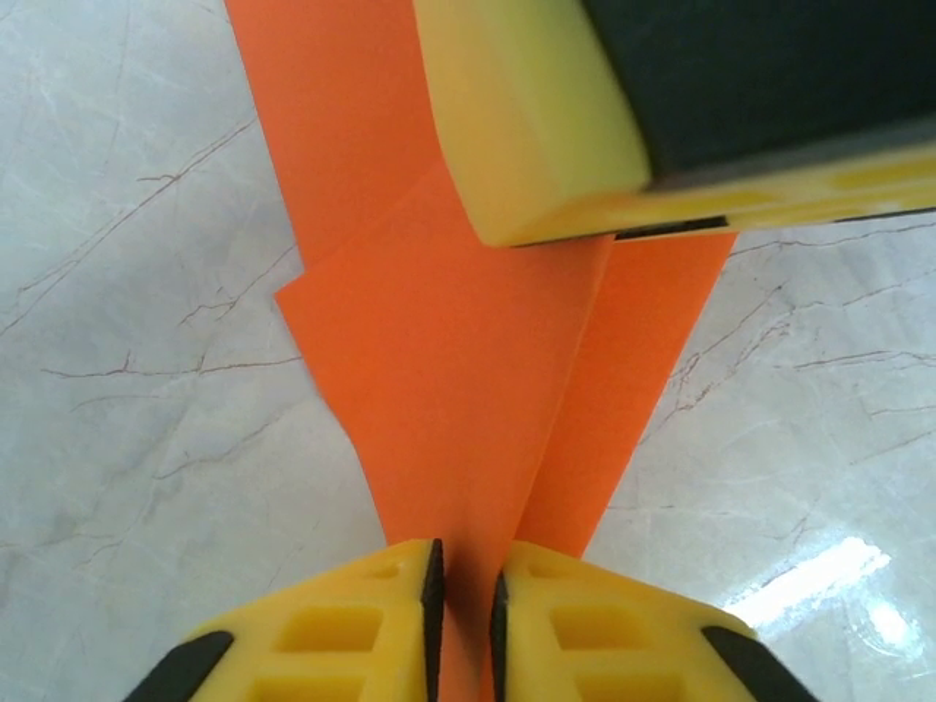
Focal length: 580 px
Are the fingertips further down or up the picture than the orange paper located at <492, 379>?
down
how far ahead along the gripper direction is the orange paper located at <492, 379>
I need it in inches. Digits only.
0.9
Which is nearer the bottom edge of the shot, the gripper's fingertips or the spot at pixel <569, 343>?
the gripper's fingertips
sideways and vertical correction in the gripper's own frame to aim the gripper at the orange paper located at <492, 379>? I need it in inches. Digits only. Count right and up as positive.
0.2, 0.9
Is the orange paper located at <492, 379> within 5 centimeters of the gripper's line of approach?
yes
